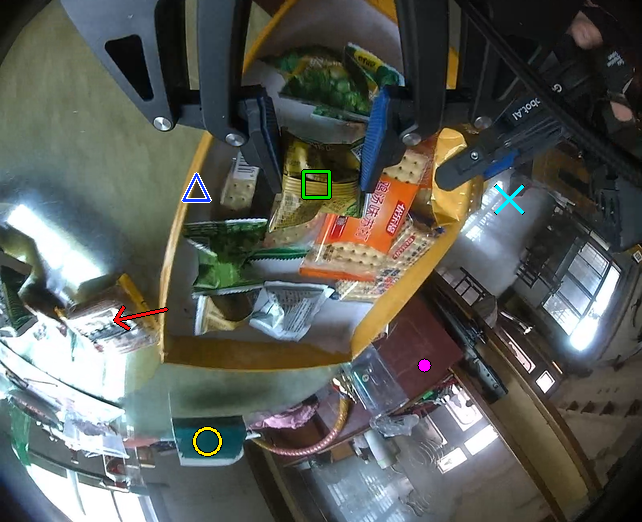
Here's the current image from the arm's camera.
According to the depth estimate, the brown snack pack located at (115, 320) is 0.143 metres from the camera.
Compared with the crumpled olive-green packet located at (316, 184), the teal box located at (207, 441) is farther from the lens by 0.196 metres.
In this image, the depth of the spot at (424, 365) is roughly 0.991 metres.
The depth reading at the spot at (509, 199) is 1.895 metres.
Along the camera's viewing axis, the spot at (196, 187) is 0.125 metres out.
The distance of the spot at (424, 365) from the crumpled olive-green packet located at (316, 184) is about 1.152 metres.
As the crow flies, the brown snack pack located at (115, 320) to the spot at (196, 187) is 0.136 metres.
